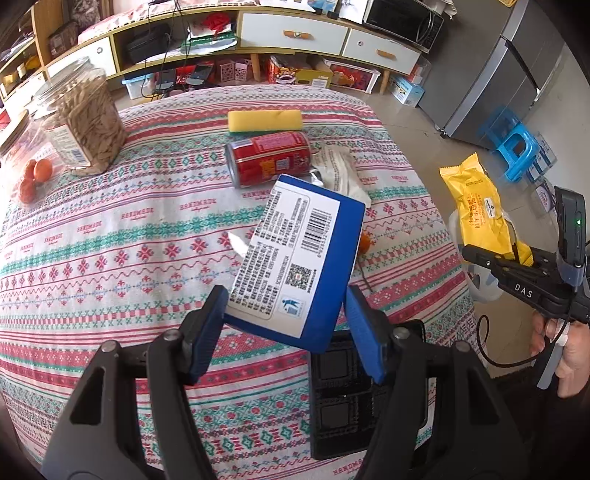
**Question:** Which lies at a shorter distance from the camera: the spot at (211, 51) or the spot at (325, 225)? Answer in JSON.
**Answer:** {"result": "spot at (325, 225)"}

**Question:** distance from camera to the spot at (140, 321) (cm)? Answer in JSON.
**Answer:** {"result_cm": 16.1}

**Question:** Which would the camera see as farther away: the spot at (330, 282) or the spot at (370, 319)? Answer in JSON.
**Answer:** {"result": "spot at (330, 282)"}

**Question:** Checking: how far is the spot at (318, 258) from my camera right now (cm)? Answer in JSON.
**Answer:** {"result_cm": 11.6}

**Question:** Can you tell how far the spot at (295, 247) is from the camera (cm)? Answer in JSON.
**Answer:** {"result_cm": 11.7}

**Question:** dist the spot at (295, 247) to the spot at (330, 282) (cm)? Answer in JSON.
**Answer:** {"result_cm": 2.6}

